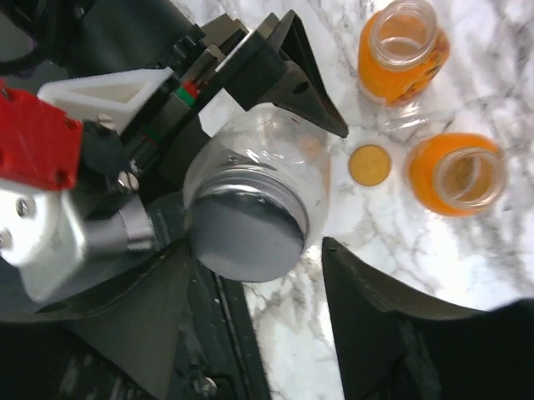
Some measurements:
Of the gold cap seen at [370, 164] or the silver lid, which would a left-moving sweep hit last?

the silver lid

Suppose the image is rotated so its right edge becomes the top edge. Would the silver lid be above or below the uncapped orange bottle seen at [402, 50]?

below

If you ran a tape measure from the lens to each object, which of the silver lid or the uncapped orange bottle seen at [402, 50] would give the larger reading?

the uncapped orange bottle

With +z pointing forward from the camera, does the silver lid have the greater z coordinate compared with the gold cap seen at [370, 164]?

no

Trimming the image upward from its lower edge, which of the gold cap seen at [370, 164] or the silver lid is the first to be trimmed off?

the silver lid

